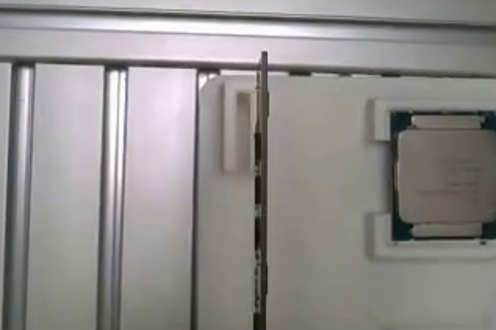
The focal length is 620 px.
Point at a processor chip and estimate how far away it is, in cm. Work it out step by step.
Pixel: (448, 171)
Edges: (445, 113), (445, 238)
Span in the image = 238 - 113 = 125 px
Actual span: about 5.0 cm
Depth = focal length * actual span / span in the image = 620 * 5.0 / 125 = 24.8 cm
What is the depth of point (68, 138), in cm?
26.2
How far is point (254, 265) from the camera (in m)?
0.252
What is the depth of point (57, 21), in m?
0.264
